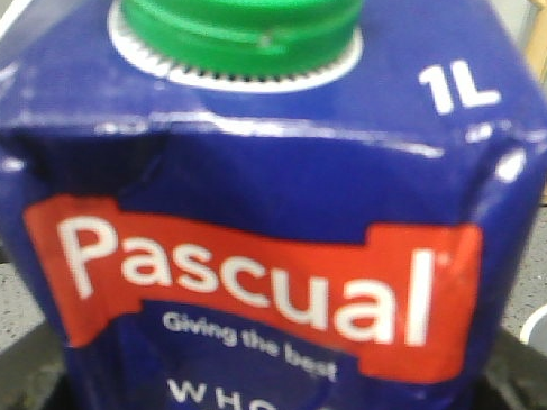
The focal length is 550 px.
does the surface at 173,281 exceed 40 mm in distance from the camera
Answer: yes
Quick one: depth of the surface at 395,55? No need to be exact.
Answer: Depth: 66 mm.
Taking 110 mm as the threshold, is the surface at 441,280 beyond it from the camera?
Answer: no
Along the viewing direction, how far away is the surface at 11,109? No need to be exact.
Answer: 59 mm, roughly.
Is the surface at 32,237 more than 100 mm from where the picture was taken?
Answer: no
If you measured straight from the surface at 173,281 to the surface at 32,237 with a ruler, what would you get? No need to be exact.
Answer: 17 mm or so.
